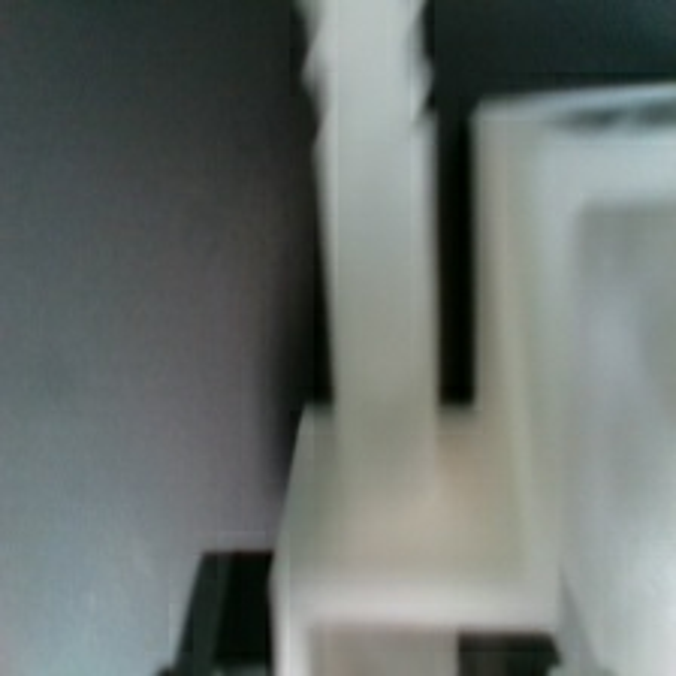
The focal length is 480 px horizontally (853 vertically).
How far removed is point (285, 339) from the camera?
8.5 cm

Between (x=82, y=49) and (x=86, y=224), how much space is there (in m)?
0.02

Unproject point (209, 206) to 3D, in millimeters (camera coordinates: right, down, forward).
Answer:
(-23, -12, 82)

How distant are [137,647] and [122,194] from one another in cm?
5.3

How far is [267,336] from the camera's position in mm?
85

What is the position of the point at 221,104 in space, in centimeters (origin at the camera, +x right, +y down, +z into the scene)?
(-2.0, -2.1, 7.8)

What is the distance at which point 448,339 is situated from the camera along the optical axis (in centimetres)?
7.5

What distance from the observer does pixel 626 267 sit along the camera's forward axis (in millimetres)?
72

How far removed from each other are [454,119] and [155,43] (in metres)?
0.05

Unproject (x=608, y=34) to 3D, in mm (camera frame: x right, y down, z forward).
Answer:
(41, -26, 74)

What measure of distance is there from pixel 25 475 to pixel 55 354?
1.7cm

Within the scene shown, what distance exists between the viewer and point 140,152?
0.08m

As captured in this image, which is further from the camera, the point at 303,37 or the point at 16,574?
the point at 16,574

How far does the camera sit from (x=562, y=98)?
0.07 m

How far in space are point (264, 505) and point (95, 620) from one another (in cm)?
4.0

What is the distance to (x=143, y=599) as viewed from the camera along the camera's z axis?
9.7cm

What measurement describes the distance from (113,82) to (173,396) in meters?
0.03

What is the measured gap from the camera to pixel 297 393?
8.7 centimetres

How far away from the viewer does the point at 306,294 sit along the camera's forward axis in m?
0.08
